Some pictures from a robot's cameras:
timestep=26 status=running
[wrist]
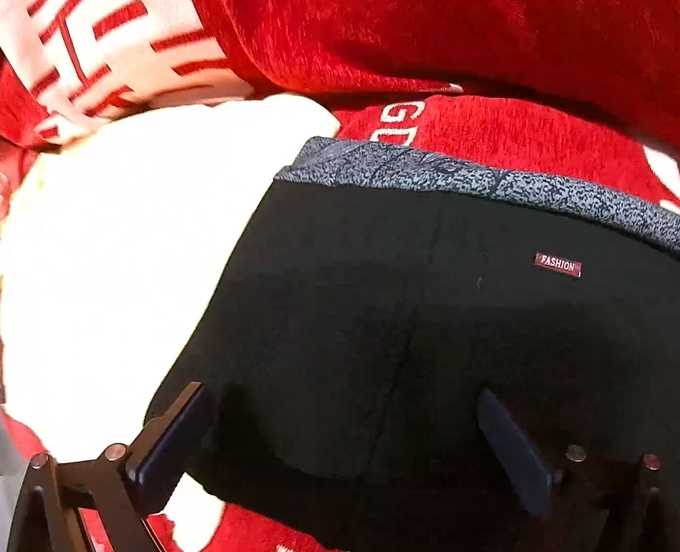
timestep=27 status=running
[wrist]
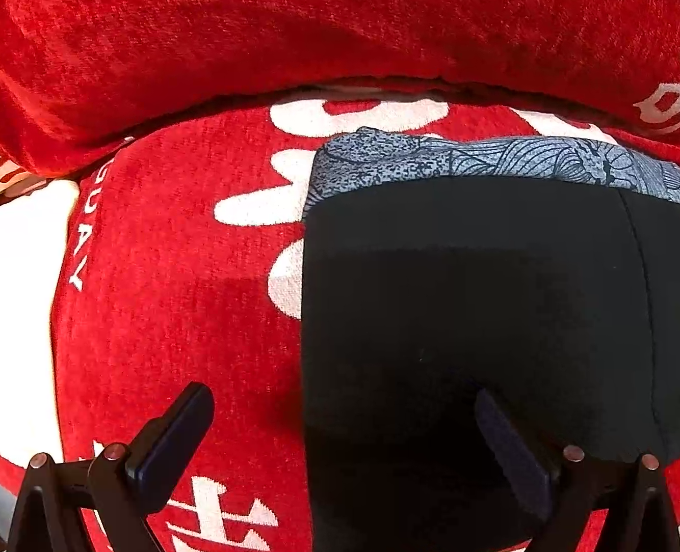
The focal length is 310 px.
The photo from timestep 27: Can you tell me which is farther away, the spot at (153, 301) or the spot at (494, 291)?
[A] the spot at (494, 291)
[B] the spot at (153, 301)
B

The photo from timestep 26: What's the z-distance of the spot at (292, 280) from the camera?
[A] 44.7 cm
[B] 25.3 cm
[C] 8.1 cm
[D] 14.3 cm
D

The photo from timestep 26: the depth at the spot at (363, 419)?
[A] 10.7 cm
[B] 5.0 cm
A

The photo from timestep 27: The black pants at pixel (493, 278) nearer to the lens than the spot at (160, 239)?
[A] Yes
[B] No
A

